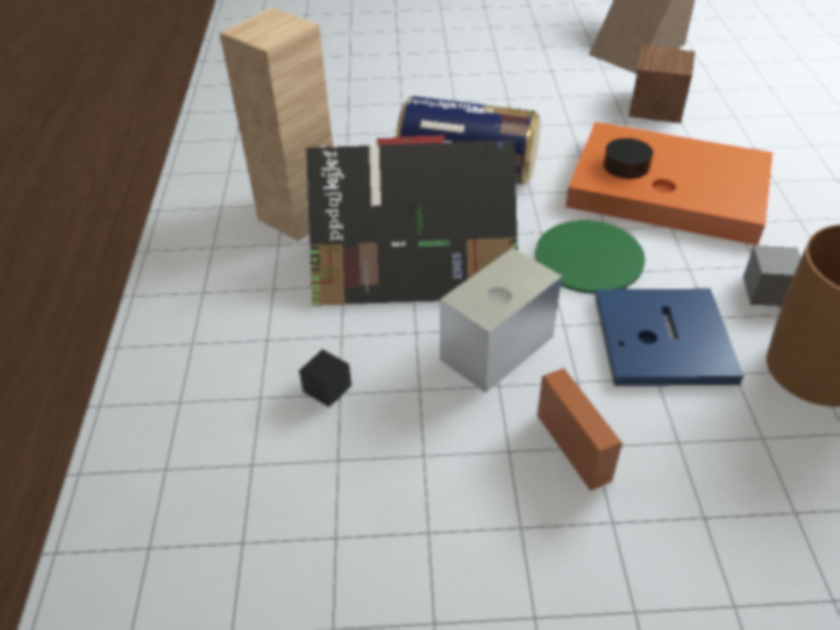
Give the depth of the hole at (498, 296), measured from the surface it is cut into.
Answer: 0.4 cm.
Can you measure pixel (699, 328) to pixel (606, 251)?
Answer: 10.9 cm.
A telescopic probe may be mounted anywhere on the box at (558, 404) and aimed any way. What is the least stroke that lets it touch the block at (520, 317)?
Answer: 3.8 cm.
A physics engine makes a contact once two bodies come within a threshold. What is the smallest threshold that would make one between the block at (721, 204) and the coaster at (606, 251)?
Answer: 1.5 cm.
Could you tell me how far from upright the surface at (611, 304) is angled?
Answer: 90°.
